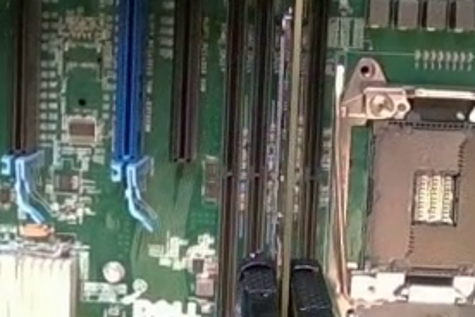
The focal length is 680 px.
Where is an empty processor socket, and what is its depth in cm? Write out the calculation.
Position in the image: (439, 193)
Opposite edges: (430, 276), (440, 126)
Size in pixels = sqrt((440 - 430)^2 + (276 - 126)^2) = 150 px
Physical size: about 5.7 cm
Depth = focal length * physical size / size in pixels = 680 * 5.7 / 150 = 25.8 cm
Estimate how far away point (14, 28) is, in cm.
25.2
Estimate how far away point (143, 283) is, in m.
0.264
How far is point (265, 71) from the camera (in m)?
0.253
